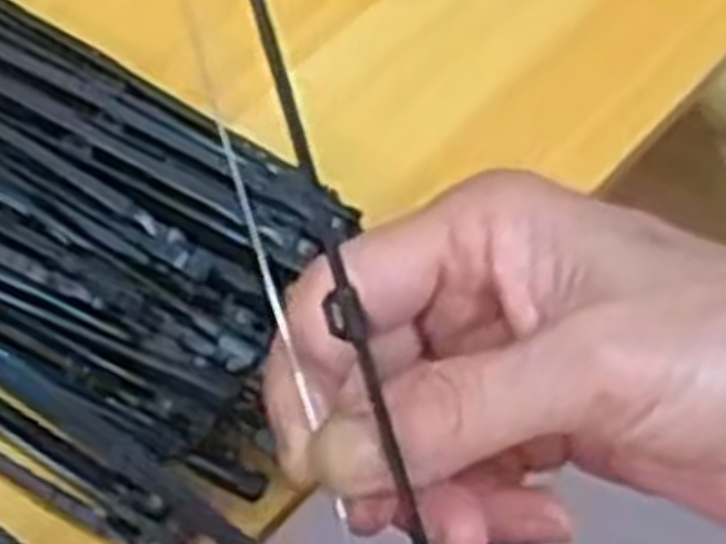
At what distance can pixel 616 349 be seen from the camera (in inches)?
10.47

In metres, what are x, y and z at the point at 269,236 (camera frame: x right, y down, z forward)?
(-0.026, -0.010, 0.388)

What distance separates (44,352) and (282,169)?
0.086m

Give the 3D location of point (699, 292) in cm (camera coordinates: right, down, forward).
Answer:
(6.3, 0.3, 27.7)

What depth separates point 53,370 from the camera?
0.372m

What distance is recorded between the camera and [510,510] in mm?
298

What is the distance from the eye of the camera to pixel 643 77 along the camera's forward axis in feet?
1.534

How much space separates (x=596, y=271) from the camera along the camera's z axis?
0.282m

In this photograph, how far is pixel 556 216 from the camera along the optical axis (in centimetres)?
28.7

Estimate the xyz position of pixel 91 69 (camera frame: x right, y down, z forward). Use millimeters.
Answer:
(-82, -61, 422)

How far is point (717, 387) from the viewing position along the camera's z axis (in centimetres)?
26.9

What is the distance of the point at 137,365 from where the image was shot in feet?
1.199

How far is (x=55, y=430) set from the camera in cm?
37.1
